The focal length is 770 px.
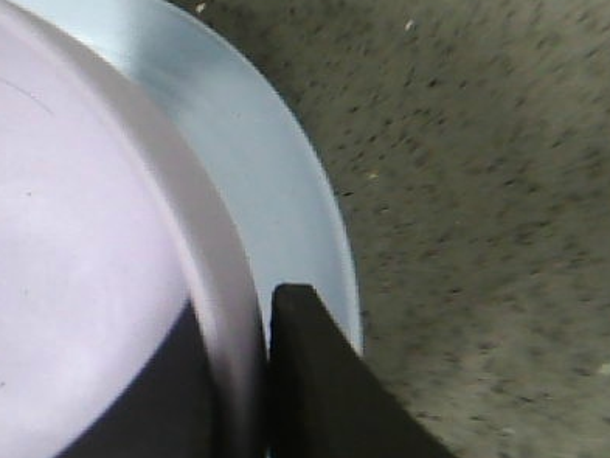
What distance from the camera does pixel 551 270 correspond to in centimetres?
21.7

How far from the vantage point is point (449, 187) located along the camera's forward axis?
22.4cm

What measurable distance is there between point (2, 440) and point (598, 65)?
0.19 meters

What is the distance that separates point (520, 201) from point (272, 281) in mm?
74

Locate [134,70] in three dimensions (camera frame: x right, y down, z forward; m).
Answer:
(-0.049, -0.046, 0.217)

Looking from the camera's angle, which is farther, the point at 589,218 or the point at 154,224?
the point at 589,218

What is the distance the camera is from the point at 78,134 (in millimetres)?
145

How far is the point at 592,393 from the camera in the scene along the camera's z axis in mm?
211

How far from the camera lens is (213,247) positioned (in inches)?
3.92

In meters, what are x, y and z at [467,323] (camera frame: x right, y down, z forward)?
(0.044, 0.025, 0.216)

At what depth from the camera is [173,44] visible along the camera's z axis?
0.21 m

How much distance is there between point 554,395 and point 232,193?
0.325 feet

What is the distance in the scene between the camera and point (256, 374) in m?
0.10

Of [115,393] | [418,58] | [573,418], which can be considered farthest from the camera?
[418,58]

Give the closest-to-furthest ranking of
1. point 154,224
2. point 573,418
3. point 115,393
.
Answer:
point 115,393 < point 154,224 < point 573,418

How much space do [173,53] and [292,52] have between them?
41 millimetres

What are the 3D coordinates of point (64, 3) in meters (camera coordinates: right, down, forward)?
(-0.071, -0.066, 0.220)

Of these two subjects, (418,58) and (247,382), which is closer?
(247,382)

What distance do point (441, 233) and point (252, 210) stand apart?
54 mm

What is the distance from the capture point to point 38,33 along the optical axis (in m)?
0.10

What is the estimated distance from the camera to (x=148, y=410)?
0.270ft

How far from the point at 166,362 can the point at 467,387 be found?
134 millimetres

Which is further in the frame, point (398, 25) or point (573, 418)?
point (398, 25)
